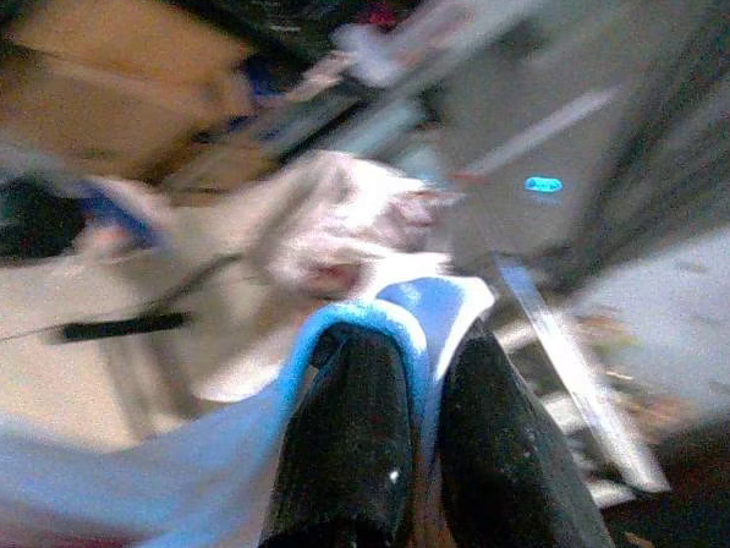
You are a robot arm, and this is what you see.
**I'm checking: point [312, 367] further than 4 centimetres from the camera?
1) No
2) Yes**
2

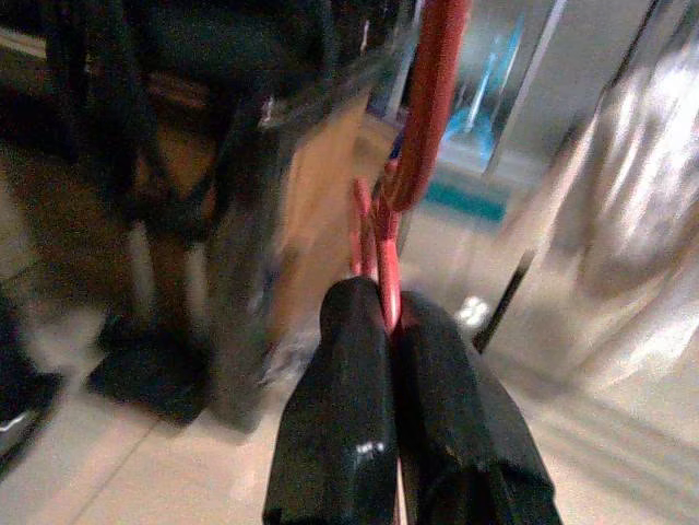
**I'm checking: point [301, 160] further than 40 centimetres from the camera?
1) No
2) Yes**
2

